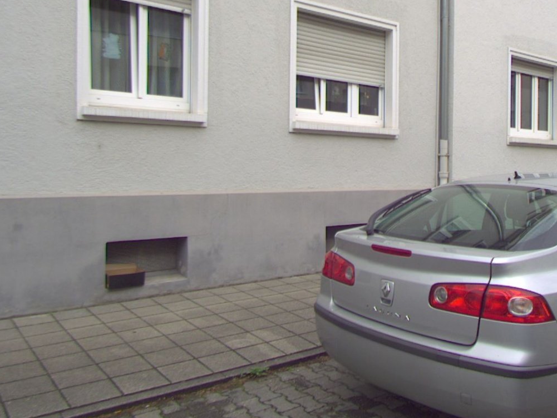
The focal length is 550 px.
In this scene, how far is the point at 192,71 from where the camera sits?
6.24 metres

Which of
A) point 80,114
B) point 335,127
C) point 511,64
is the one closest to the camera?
point 80,114

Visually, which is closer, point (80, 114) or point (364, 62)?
point (80, 114)

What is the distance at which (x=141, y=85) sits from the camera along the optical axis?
6042mm

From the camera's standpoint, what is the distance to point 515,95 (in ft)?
30.3

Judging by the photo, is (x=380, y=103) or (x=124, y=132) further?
(x=380, y=103)

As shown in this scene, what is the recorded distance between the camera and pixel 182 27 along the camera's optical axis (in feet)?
20.4

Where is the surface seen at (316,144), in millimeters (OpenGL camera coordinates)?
(494, 787, -7021)

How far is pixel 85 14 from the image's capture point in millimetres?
5512

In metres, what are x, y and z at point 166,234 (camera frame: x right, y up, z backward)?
(-1.12, -0.25, -5.97)

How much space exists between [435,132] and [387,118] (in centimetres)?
93

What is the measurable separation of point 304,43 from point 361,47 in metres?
0.98

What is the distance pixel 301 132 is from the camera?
271 inches

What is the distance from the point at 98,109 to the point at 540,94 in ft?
26.8

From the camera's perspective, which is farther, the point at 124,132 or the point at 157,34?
the point at 157,34

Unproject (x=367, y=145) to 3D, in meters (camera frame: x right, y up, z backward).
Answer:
(1.23, 0.84, -7.46)

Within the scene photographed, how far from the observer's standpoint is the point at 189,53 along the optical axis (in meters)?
6.28

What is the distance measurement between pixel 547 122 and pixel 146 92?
24.8 feet

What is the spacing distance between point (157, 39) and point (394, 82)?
10.8 feet

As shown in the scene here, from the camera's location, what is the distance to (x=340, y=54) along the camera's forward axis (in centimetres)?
733

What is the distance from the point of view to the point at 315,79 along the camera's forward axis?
7.19 metres

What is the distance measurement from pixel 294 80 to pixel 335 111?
69cm

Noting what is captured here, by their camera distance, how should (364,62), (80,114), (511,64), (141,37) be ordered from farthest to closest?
(511,64) → (364,62) → (141,37) → (80,114)
